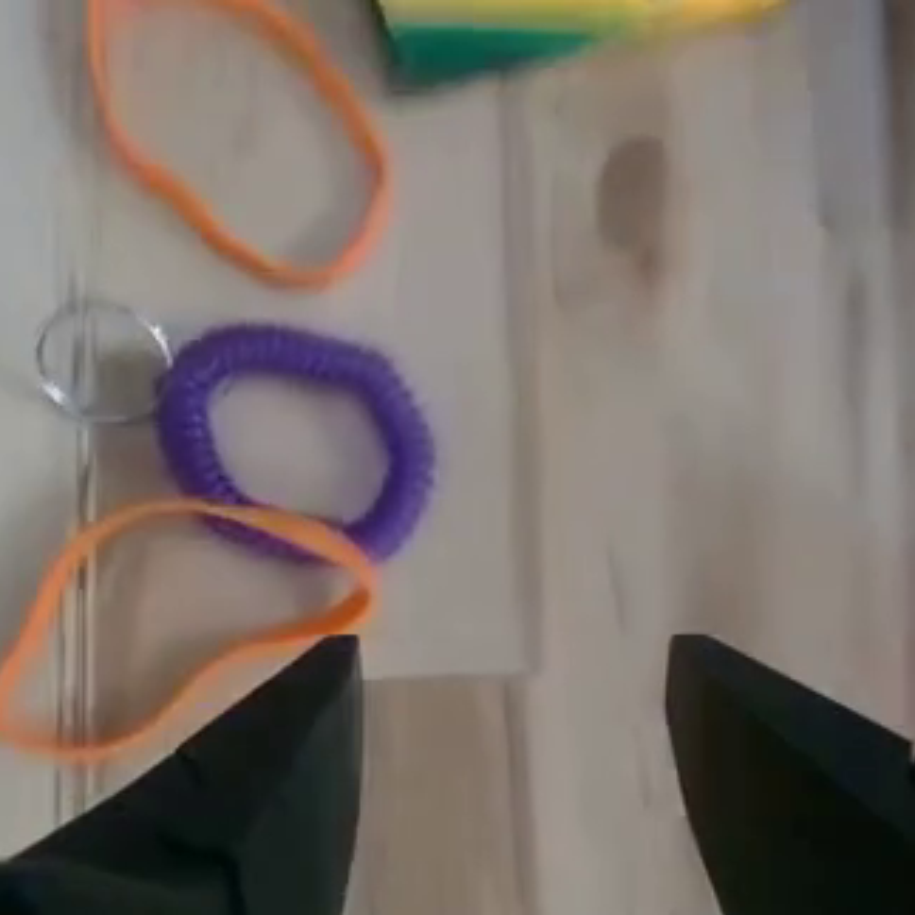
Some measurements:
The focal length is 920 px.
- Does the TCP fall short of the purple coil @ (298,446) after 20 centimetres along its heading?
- No
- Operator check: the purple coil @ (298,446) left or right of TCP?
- Left
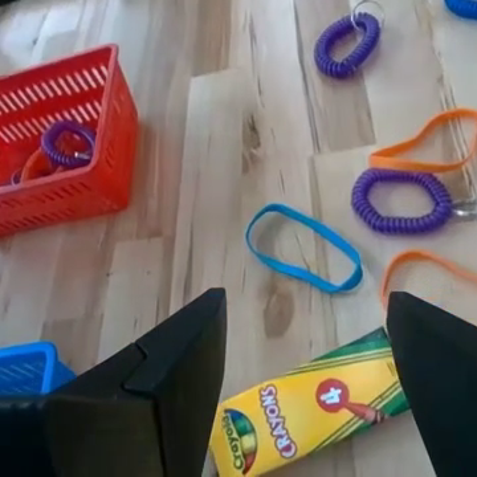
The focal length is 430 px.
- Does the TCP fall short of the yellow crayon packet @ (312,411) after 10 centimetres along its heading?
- No
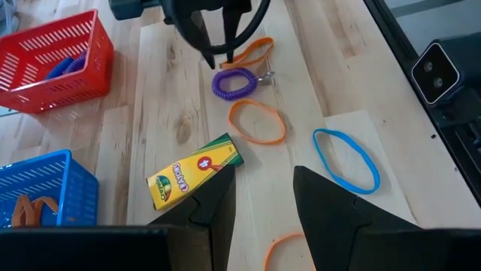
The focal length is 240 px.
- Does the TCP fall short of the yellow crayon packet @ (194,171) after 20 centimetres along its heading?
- No
